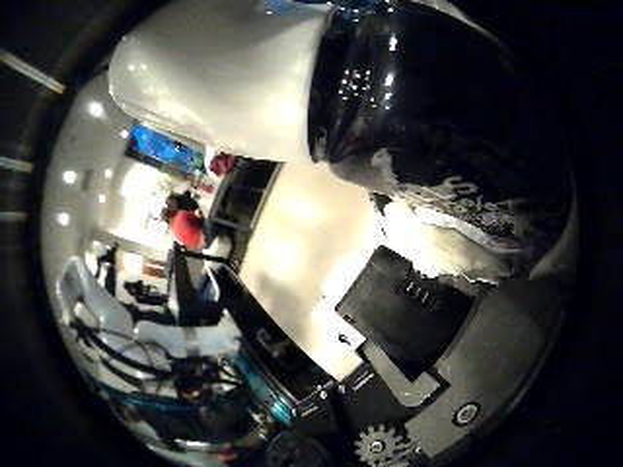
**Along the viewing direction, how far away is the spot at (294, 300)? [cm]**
36.5 cm

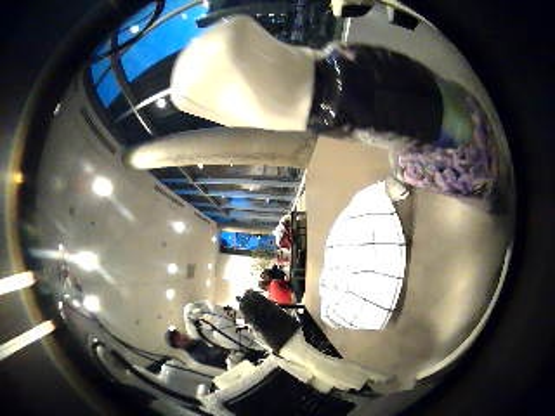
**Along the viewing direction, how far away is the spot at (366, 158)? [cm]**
28.7 cm

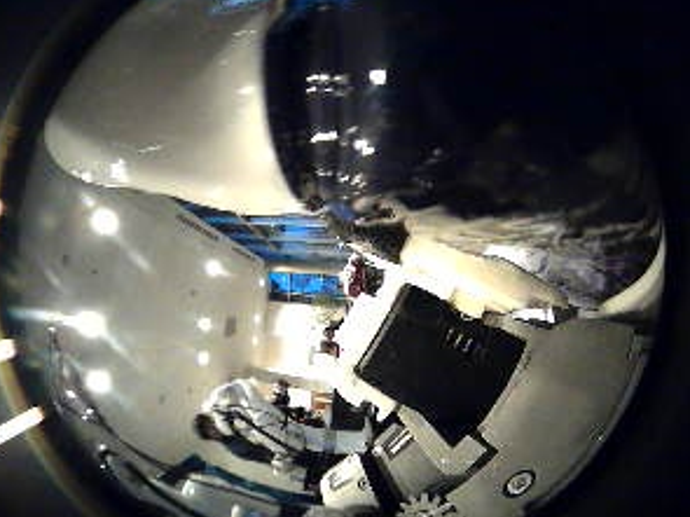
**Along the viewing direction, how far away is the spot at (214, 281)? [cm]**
405.5 cm

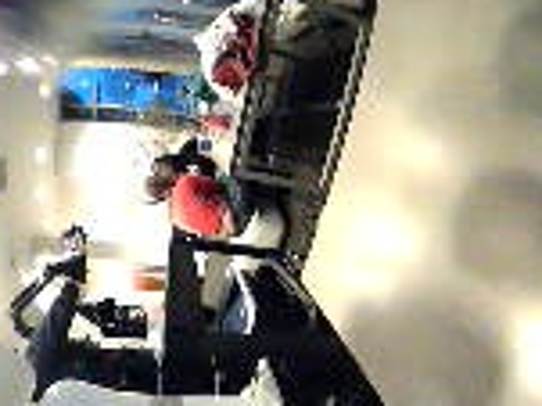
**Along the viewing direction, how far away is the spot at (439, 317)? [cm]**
19.9 cm

